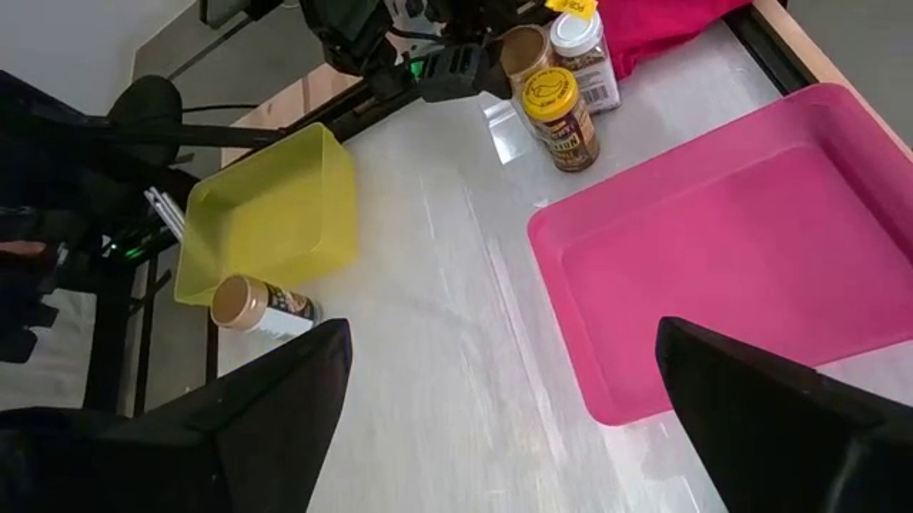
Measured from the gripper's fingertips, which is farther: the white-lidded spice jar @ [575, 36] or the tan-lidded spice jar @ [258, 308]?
The tan-lidded spice jar
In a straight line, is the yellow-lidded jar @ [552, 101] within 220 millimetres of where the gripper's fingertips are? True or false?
False
